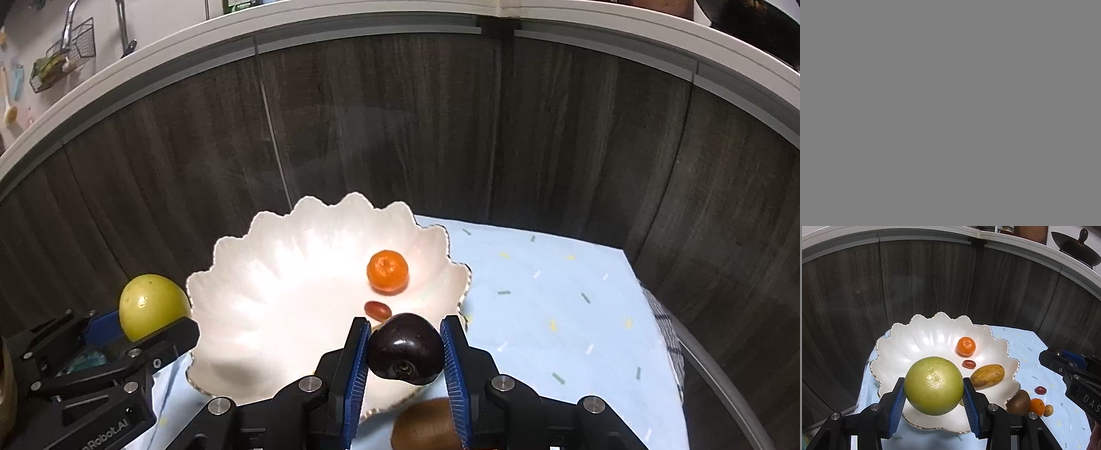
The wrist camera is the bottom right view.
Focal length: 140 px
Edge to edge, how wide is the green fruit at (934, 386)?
4.3 cm.
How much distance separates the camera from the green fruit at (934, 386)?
8.9 cm.
